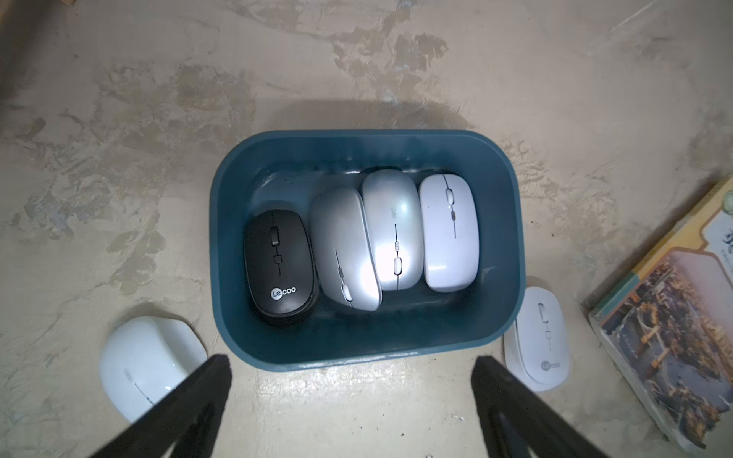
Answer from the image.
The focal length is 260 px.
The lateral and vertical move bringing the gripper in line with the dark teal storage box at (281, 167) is 2.6 inches to the left and 0.9 inches up.
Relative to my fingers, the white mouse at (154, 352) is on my left.
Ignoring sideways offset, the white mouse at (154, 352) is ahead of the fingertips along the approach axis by 3.0 inches.
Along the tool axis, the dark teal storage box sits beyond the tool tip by 6.7 inches.
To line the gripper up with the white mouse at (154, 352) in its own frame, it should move 6.2 inches to the left and 3.5 inches down.
